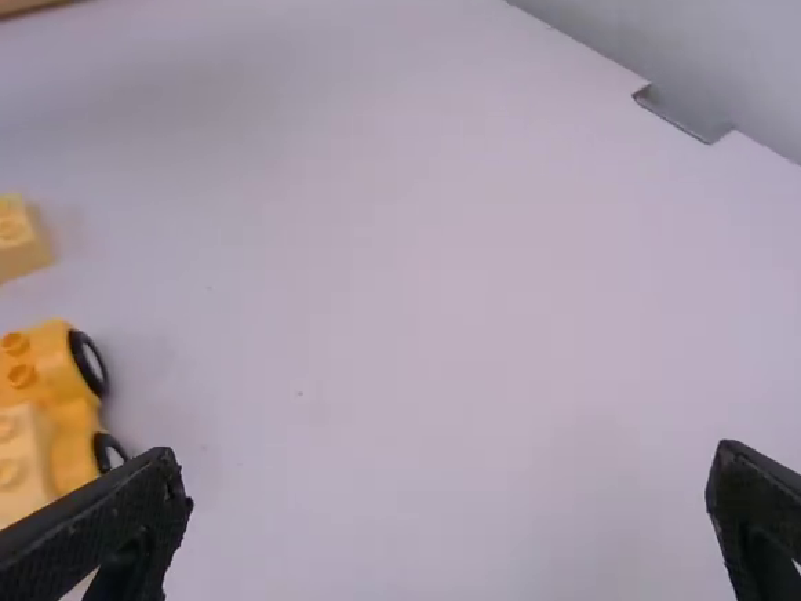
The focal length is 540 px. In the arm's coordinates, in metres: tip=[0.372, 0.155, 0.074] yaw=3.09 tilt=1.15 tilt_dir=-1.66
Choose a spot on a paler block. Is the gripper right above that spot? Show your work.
Paler block: at (21, 463)
Spot straight below the gripper: (425, 594)
Error right in the image ≈ -0.124 m
Error up in the image ≈ 0.027 m
Image right, in the arm's axes = (cos(yaw), sin(yaw)) = (cos(3.09), sin(3.09)) = (-0.999, 0.052)
Image up, in the arm's axes = (-sin(yaw), cos(yaw)) = (-0.052, -0.999)
Move = error right · image right + error up · image up = -0.124 · (-0.999, 0.052) + 0.027 · (-0.052, -0.999) = (0.122, -0.033) m
Target = tip + move = (0.372, 0.155) + (0.122, -0.033) = (0.494, 0.122) m
Distance to move = √(0.122² + (-0.033)²) = 0.126 m
Lined up (within 0.02 m)? 0.126 ≥ 0.02, so no
